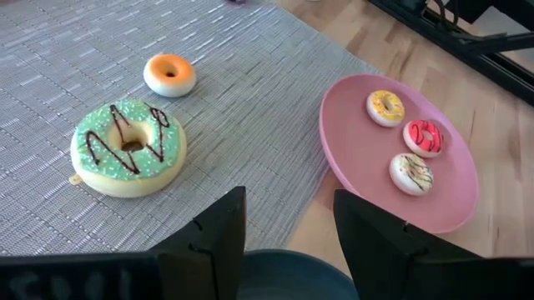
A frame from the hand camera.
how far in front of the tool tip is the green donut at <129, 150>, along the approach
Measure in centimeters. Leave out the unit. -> 10.5
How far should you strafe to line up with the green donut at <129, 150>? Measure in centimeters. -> left: 12.2
